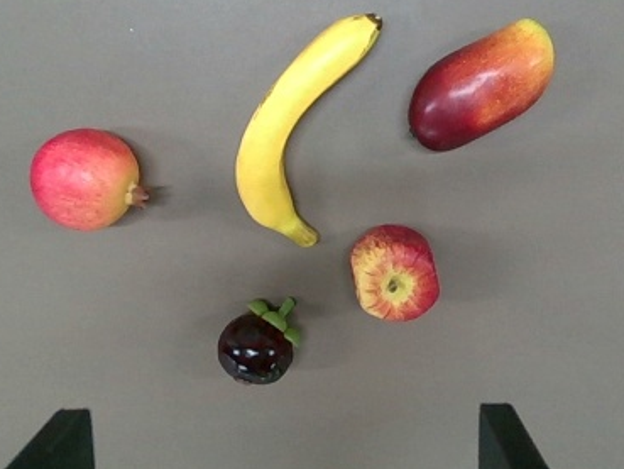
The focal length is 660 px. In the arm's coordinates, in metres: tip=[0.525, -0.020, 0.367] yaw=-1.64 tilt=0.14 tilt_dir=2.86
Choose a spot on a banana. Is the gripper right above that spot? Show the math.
Banana: at (291, 117)
Where the gripper would land: (332, 145)
Offset right in the image ≈ -0.029 m
Offset up in the image ≈ 0.028 m
Image right, in the arm's axes = (cos(yaw), sin(yaw)) = (cos(-1.64), sin(-1.64)) = (-0.069, -0.998)
Image up, in the arm's axes = (-sin(yaw), cos(yaw)) = (0.998, -0.069)
Move = offset right * image right + offset up * image up = -0.029 * (-0.069, -0.998) + 0.028 * (0.998, -0.069) = (0.030, 0.027) m
Target = tip + move = (0.525, -0.020) + (0.030, 0.027) = (0.555, 0.007) m
Distance to move = sqrt(0.030^2 + 0.027^2) = 0.040 m
Lined up (within 0.02 m)? 0.040 >= 0.02, so no
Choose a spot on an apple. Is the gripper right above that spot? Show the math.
Apple: at (394, 273)
Where the gripper would land: (332, 145)
Offset right in the image ≈ 0.047 m
Offset up in the image ≈ -0.085 m
Image right, in the arm's axes = (cos(yaw), sin(yaw)) = (cos(-1.64), sin(-1.64)) = (-0.069, -0.998)
Image up, in the arm's axes = (-sin(yaw), cos(yaw)) = (0.998, -0.069)
Move = offset right * image right + offset up * image up = 0.047 * (-0.069, -0.998) + (-0.085) * (0.998, -0.069) = (-0.088, -0.041) m
Target = tip + move = (0.525, -0.020) + (-0.088, -0.041) = (0.437, -0.061) m
Distance to move = sqrt((-0.088)^2 + (-0.041)^2) = 0.097 m
Lined up (within 0.02 m)? 0.097 >= 0.02, so no
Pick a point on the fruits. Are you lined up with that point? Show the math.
Fruits: at (256, 349)
Where the gripper would land: (332, 145)
Offset right in the image ≈ -0.062 m
Offset up in the image ≈ -0.153 m
Image right, in the arm's axes = (cos(yaw), sin(yaw)) = (cos(-1.64), sin(-1.64)) = (-0.069, -0.998)
Image up, in the arm's axes = (-sin(yaw), cos(yaw)) = (0.998, -0.069)
Move = offset right * image right + offset up * image up = -0.062 * (-0.069, -0.998) + (-0.153) * (0.998, -0.069) = (-0.148, 0.072) m
Target = tip + move = (0.525, -0.020) + (-0.148, 0.072) = (0.377, 0.052) m
Distance to move = sqrt((-0.148)^2 + 0.072^2) = 0.165 m
Lined up (within 0.02 m)? 0.165 >= 0.02, so no
